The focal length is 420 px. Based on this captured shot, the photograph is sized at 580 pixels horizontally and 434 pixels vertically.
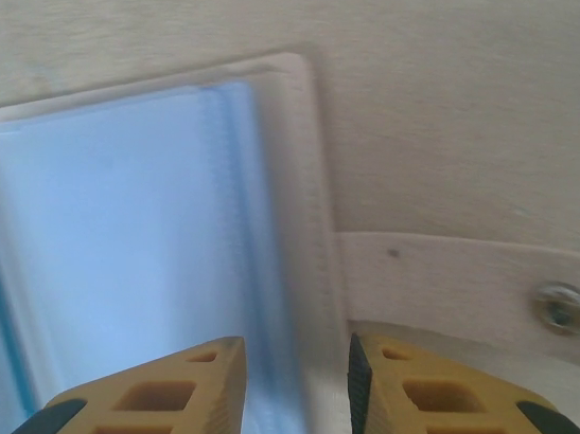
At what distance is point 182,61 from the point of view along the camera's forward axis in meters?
0.10

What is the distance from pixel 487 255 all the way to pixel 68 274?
0.10 metres

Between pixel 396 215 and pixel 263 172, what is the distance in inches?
1.27

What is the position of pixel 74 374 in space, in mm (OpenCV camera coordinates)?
(-61, 44, 120)

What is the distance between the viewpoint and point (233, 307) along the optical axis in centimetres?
10.5

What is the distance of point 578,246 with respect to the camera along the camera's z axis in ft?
0.30

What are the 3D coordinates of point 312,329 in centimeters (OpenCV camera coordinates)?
(0.6, 2.8, 10.4)

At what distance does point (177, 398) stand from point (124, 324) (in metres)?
0.04

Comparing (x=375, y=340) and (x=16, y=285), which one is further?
(x=16, y=285)

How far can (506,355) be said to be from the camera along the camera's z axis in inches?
3.85

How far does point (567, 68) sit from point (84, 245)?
0.12 meters

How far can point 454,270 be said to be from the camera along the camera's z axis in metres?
0.10

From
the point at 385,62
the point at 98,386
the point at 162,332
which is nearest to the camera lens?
the point at 98,386

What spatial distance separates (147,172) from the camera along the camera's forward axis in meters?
0.10

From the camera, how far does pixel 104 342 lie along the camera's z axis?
0.12m

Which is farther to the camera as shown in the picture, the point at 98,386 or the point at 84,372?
the point at 84,372

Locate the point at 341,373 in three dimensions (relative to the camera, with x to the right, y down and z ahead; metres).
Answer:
(0.013, 0.039, 0.106)

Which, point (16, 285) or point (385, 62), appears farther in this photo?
point (16, 285)

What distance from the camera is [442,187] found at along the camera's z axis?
93 millimetres

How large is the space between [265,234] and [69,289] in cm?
5.7

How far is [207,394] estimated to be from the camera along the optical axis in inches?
2.65

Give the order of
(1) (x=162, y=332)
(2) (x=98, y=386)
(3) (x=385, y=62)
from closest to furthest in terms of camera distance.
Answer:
(2) (x=98, y=386) < (3) (x=385, y=62) < (1) (x=162, y=332)
